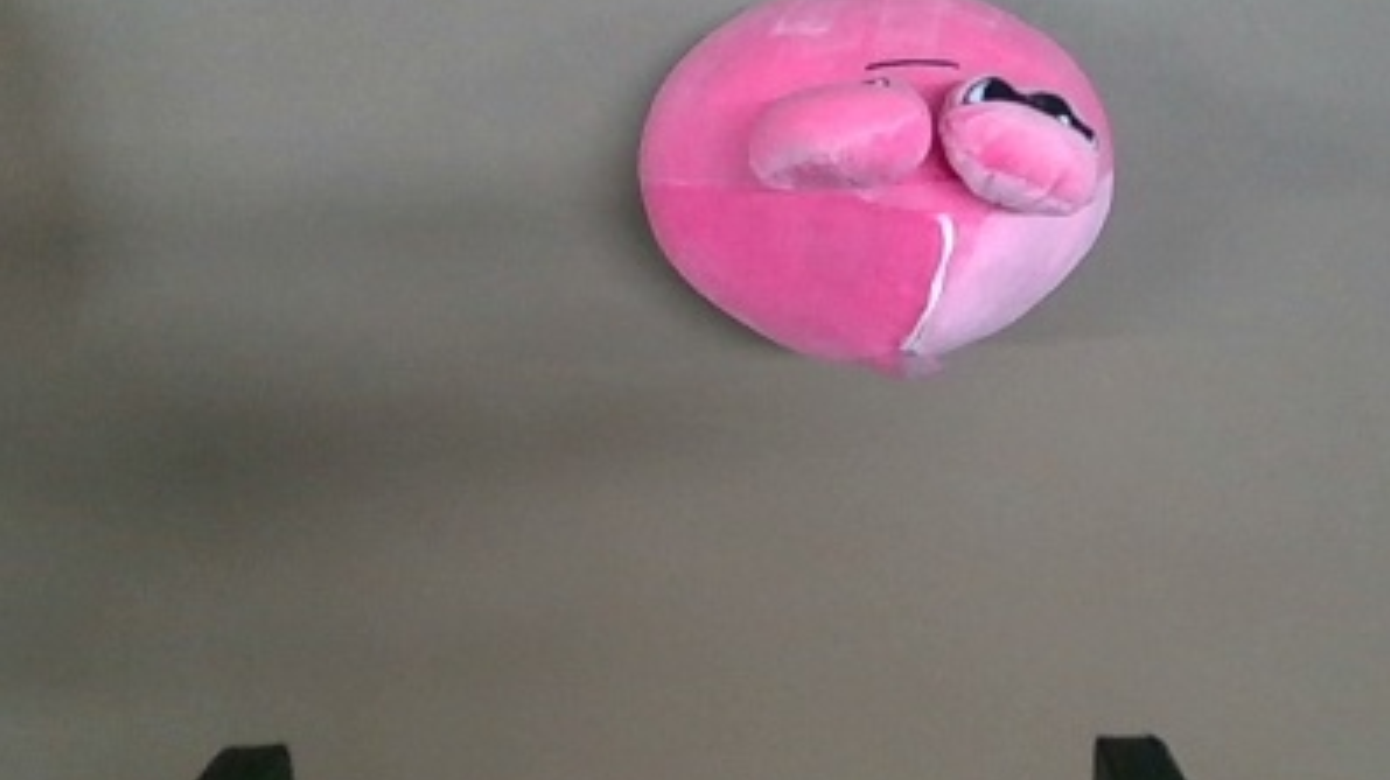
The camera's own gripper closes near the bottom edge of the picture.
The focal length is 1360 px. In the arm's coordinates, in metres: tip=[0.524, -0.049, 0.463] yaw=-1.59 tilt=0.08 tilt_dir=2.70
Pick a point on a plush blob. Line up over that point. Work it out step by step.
Plush blob: pixel (828, 218)
Spot straight below the gripper: (777, 260)
Gap right in the picture ≈ 0.019 m
Gap up in the picture ≈ 0.017 m
Picture right, in the arm's axes = (cos(yaw), sin(yaw)) = (cos(-1.59), sin(-1.59)) = (-0.019, -1.000)
Picture up, in the arm's axes = (-sin(yaw), cos(yaw)) = (1.000, -0.019)
Move = gap right × picture right + gap up × picture up = 0.019 × (-0.019, -1.000) + 0.017 × (1.000, -0.019) = (0.017, -0.019) m
New position = tip + move = (0.524, -0.049) + (0.017, -0.019) = (0.541, -0.068) m
Distance to move = √(0.017² + (-0.019)²) = 0.025 m
Lined up before the move (within 0.02 m)? 0.025 ≥ 0.02, so no
